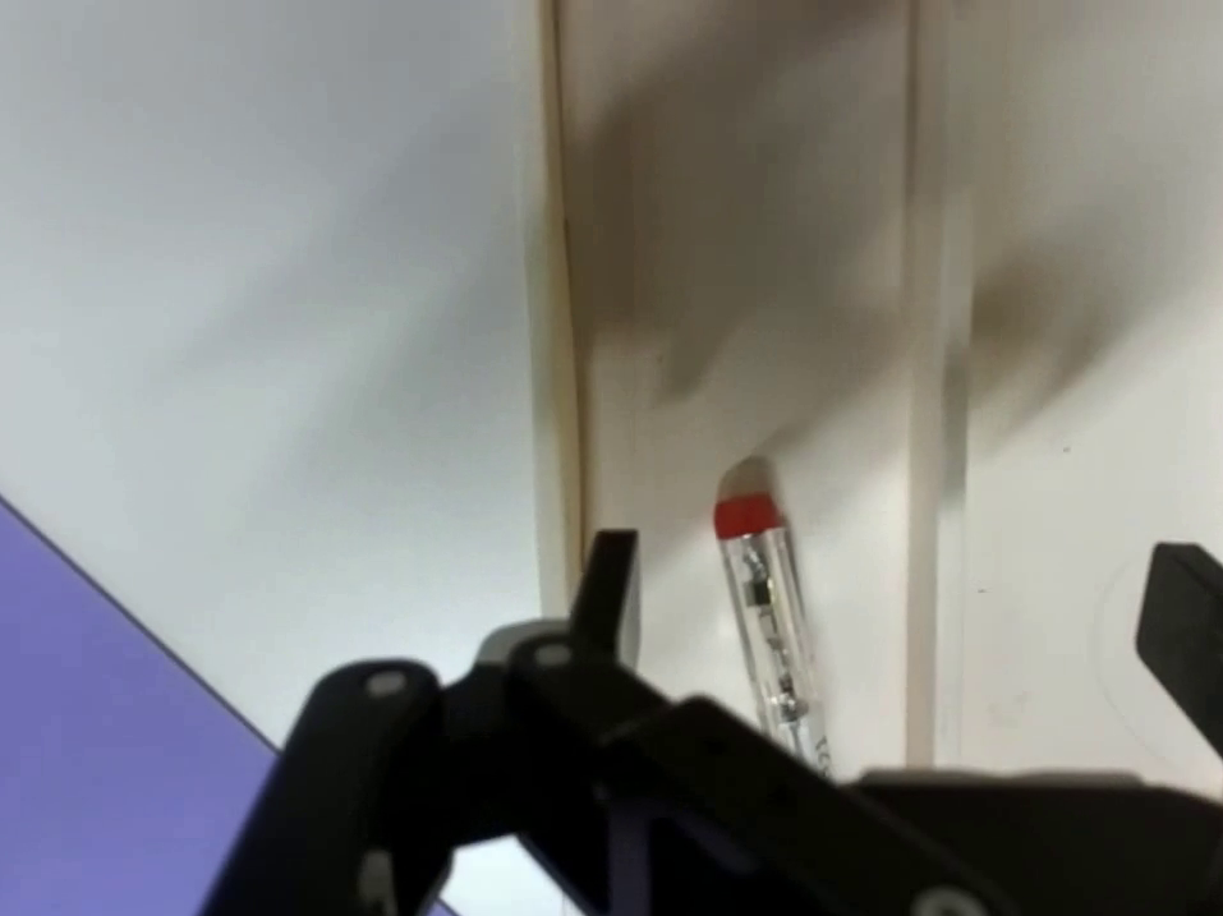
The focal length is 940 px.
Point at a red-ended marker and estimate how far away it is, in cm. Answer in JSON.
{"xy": [773, 613], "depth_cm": 23.2}
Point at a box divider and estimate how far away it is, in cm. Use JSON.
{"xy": [927, 383], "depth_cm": 22.5}
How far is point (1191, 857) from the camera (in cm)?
8.6
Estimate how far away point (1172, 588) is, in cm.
15.0
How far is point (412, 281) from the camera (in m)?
0.209
